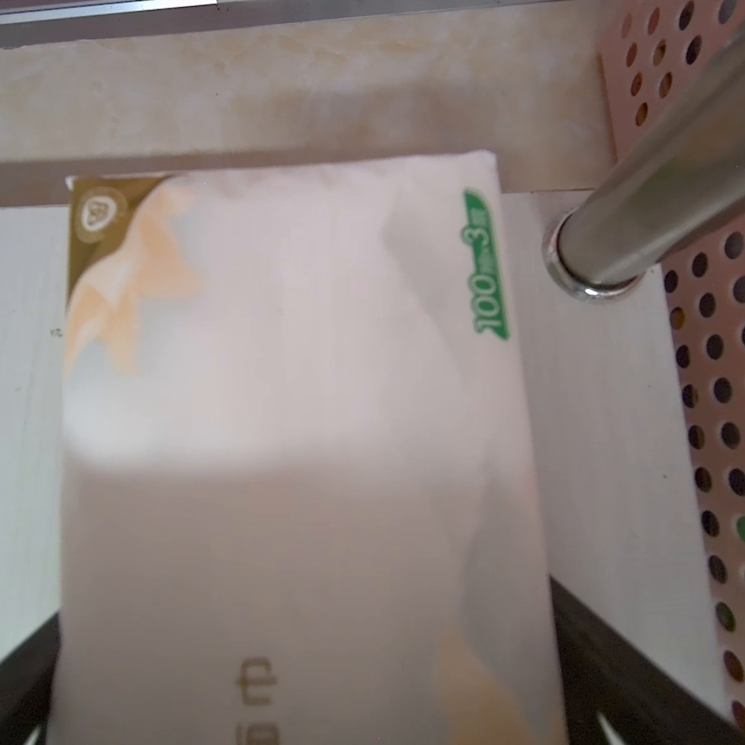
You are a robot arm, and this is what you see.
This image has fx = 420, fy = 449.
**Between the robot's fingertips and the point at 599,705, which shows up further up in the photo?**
the robot's fingertips

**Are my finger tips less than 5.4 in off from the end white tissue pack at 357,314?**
yes

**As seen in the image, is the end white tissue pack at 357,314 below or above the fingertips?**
above

